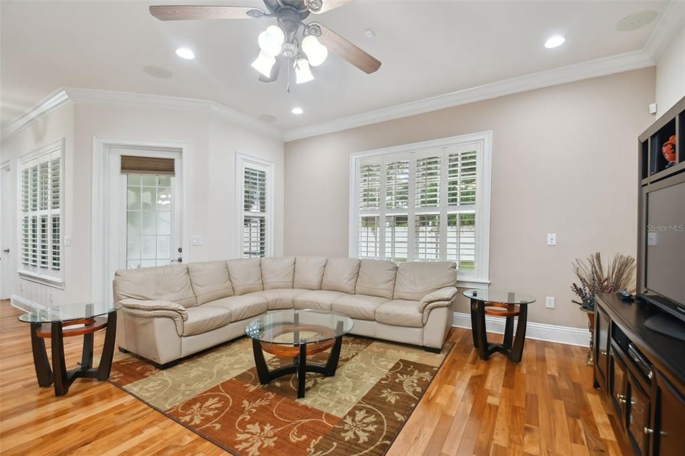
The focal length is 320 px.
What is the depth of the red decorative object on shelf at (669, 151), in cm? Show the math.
Opposite edges: (670, 136), (670, 164)
True span: about 18.9 cm
Apparent span = 164 - 136 = 28 px
Depth = focal length * true span / apparent span = 320 * 18.9 / 28 = 216.0 cm
